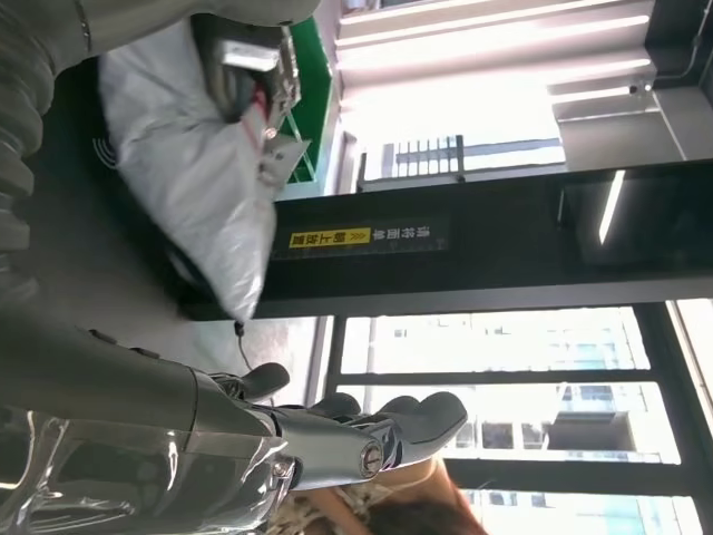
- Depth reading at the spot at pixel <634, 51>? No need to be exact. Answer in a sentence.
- Relative to the camera, the spot at pixel <634, 51> sits at a depth of 428 cm.
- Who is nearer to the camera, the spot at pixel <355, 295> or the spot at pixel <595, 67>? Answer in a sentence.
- Between the spot at pixel <355, 295> and the spot at pixel <595, 67>, the one that comes first in depth is the spot at pixel <355, 295>.
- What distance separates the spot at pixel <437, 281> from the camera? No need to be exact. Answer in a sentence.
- The range from the camera to the spot at pixel <437, 281> is 47 cm.
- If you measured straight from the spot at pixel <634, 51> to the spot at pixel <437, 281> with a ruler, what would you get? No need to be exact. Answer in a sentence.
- The estimated distance from the spot at pixel <437, 281> to the spot at pixel <634, 51> is 489 cm.
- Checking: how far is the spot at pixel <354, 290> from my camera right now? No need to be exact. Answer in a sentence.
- In this image, the depth of the spot at pixel <354, 290> is roughly 49 cm.
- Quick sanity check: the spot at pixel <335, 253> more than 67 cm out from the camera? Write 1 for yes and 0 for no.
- 0
